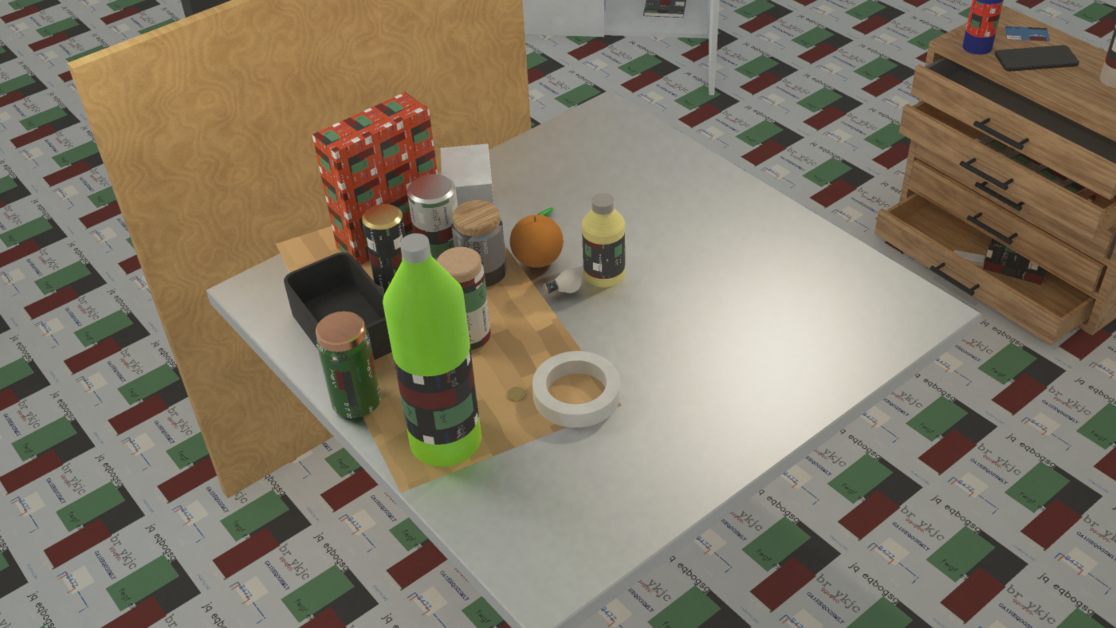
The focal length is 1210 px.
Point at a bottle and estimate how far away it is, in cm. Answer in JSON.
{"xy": [603, 243], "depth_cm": 161.9}
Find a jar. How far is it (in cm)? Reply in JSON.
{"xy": [347, 364], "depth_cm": 144.1}
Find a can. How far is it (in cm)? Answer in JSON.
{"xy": [383, 241], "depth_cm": 159.2}
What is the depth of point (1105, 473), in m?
2.27
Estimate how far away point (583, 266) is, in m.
1.68
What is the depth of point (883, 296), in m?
1.64
